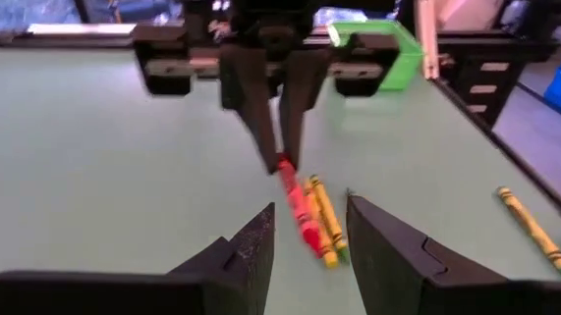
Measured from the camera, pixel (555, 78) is 2.063 m away.
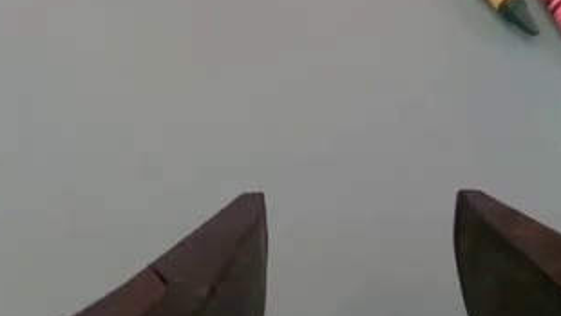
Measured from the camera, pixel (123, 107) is 0.167 m away.
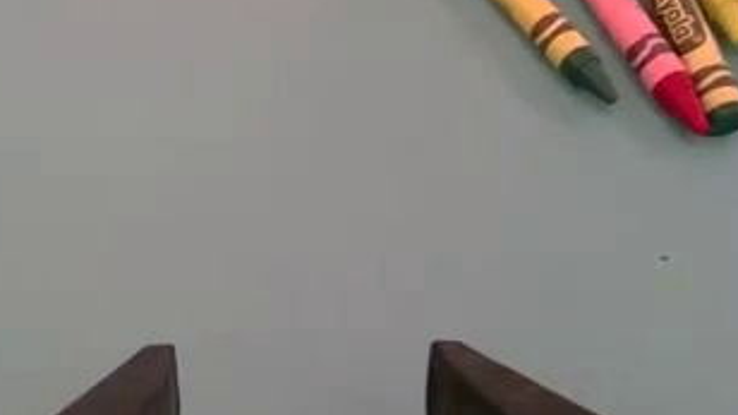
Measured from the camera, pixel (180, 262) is 0.154 m away.
